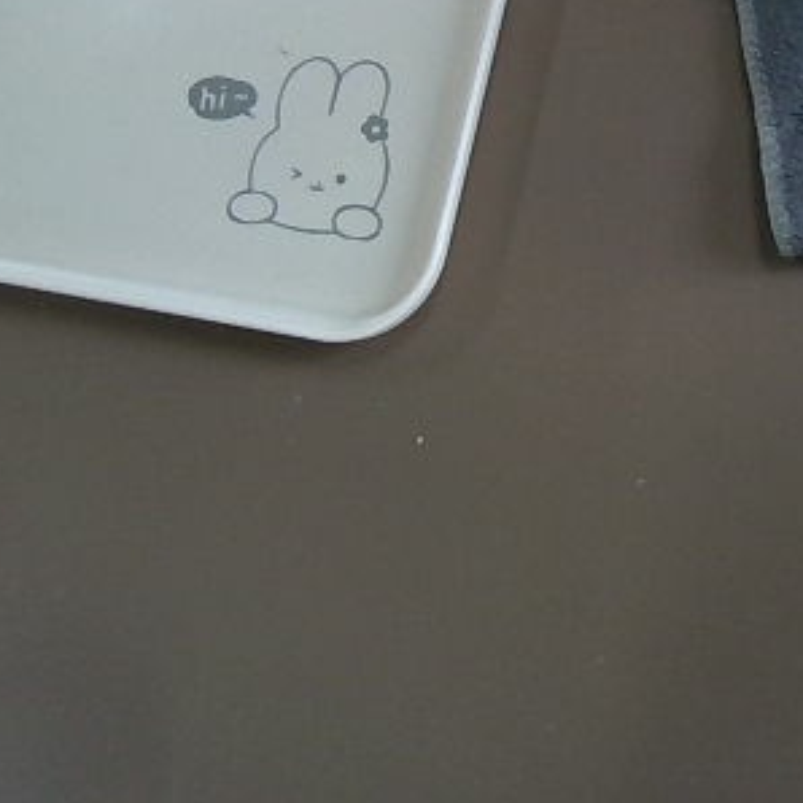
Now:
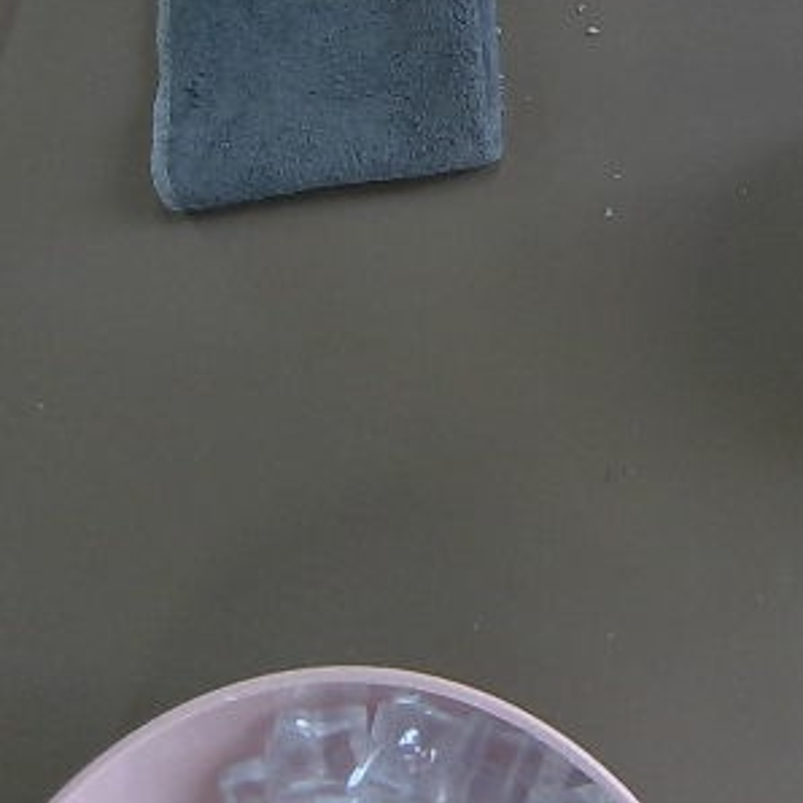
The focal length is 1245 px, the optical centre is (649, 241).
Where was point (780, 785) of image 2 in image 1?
out of view
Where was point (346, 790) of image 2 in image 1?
out of view
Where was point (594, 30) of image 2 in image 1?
out of view
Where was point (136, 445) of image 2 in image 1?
[766, 535]
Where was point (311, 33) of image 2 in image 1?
out of view
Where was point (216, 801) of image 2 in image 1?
out of view
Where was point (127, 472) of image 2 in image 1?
[759, 566]
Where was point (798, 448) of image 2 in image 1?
out of view
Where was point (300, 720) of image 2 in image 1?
out of view
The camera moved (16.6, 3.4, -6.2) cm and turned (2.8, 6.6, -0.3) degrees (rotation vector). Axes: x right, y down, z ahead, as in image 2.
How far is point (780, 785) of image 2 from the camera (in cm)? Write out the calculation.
Match in image 1: out of view, so can't triangulate
Depth by eye ≈ 36.4 cm
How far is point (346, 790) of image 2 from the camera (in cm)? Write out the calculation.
Match in image 1: out of view, so can't triangulate
Depth by eye ≈ 31.3 cm
